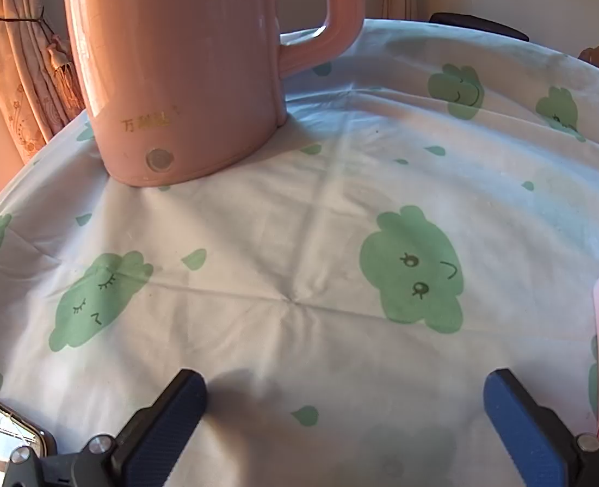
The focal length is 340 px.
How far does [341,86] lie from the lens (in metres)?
0.242

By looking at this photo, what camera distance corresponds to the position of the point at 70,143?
221 mm

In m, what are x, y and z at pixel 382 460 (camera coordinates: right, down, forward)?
(0.025, 0.068, 0.086)

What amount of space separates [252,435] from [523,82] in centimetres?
30.4

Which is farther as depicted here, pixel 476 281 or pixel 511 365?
pixel 476 281

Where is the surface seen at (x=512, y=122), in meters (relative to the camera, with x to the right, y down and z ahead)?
(0.154, -0.095, 0.199)

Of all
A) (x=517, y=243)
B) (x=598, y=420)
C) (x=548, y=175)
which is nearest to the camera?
(x=598, y=420)

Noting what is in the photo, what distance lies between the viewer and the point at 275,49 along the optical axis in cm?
18.8

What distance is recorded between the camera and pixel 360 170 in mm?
181

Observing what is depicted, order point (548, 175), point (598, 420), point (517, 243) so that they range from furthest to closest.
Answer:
point (548, 175) → point (517, 243) → point (598, 420)

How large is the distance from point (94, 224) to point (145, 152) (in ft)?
0.178

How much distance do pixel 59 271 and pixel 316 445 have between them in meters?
0.170

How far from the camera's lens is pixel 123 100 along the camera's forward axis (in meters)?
0.157

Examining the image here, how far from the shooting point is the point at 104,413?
4.12 inches

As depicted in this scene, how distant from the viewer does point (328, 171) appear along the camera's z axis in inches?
7.21

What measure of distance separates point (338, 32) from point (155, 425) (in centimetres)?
22.2

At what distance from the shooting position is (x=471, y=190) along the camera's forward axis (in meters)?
0.164

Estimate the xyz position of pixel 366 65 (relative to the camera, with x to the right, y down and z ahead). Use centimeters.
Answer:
(4.8, -14.3, 23.4)

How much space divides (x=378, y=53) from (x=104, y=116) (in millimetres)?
202

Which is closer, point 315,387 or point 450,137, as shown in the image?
point 315,387

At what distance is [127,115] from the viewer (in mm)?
163

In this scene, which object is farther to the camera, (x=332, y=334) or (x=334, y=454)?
(x=332, y=334)

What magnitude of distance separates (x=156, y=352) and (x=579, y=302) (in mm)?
189
